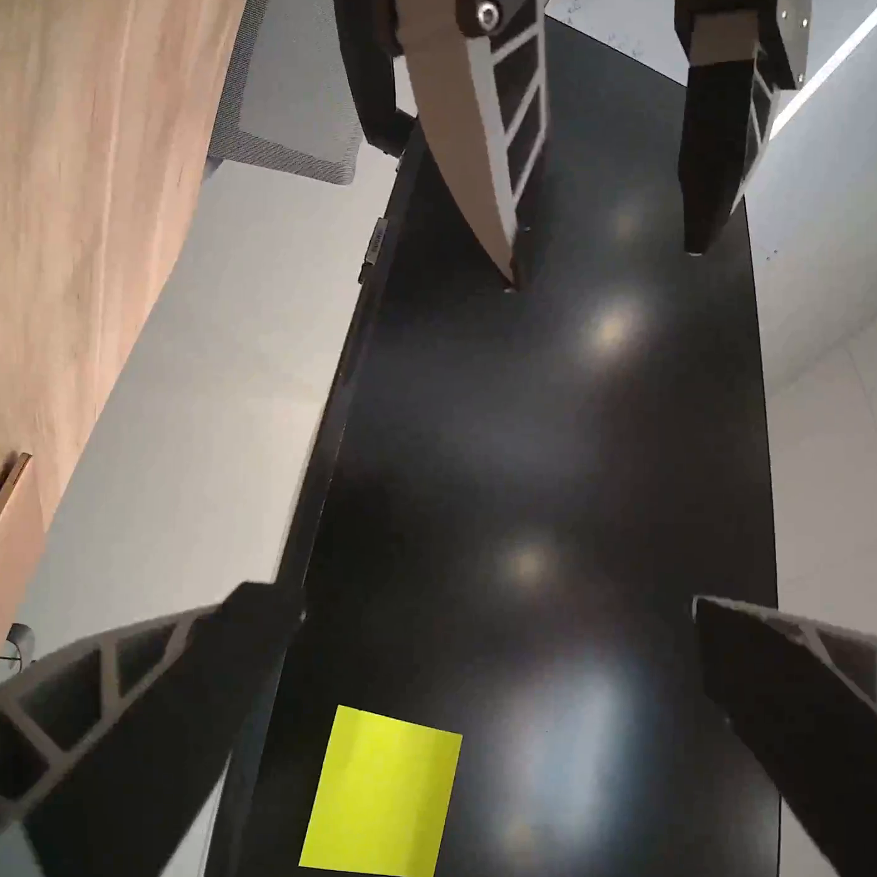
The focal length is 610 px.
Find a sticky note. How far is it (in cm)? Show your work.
Location: (378, 817)
Edges: (365, 872), (402, 720)
Size in pixels = sqrt((402 - 365)**2 + (872 - 720)**2) = 156 px
Actual size ~ 7.7 cm
Distance = focal length * actual size / size in pixels = 610 * 7.7 / 156 = 30.1 cm
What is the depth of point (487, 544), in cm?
38.0
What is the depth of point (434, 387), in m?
0.406
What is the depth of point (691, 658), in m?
0.405
